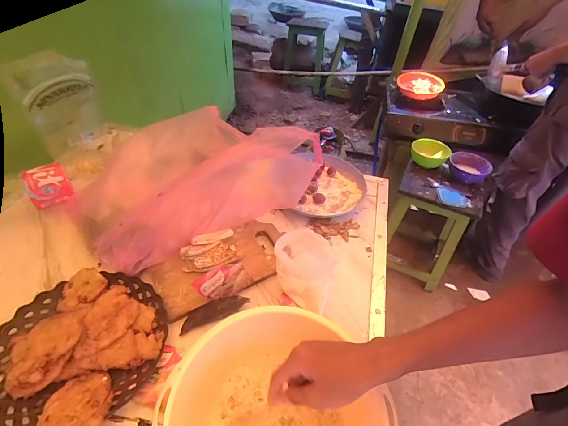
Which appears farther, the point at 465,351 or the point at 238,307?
the point at 238,307

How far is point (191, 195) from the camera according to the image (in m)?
0.570

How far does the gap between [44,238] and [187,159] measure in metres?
0.312

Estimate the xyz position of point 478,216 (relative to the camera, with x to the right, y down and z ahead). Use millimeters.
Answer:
(739, 14, 1197)

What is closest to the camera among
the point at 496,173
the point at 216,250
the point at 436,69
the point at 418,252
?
the point at 216,250

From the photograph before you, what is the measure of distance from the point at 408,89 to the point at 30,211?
4.964 feet

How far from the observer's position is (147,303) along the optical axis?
0.518 metres

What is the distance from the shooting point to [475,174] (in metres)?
1.241

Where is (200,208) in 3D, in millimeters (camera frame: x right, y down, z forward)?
(-156, -8, 592)

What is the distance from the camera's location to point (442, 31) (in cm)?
190.7

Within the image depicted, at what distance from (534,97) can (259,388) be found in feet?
5.735

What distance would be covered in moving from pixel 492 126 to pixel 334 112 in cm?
143.8

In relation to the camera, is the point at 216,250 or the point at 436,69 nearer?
the point at 216,250

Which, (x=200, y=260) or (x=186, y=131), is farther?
(x=186, y=131)

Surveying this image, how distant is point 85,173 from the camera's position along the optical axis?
2.232 feet

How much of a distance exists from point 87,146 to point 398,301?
134.1 cm

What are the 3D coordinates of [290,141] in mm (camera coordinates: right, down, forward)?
(11, -127, 557)

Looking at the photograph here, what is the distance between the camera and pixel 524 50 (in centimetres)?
184.1

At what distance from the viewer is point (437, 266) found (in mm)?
1375

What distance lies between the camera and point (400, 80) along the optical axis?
1513 mm

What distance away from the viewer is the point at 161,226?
581mm

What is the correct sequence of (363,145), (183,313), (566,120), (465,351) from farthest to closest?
(363,145)
(566,120)
(183,313)
(465,351)

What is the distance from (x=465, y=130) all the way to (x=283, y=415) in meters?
1.434
